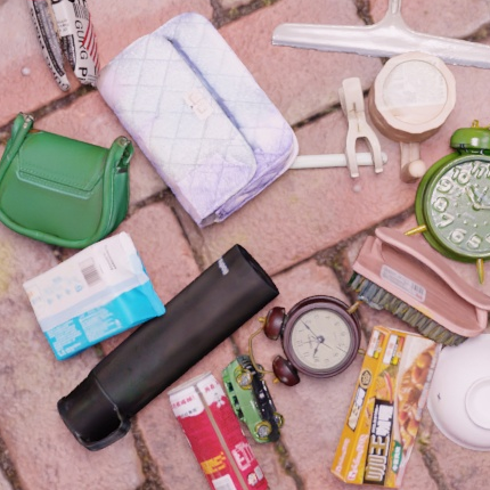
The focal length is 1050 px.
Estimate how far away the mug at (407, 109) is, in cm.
102.8
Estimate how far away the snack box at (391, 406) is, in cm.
103.4
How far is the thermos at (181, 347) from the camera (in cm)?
104.0
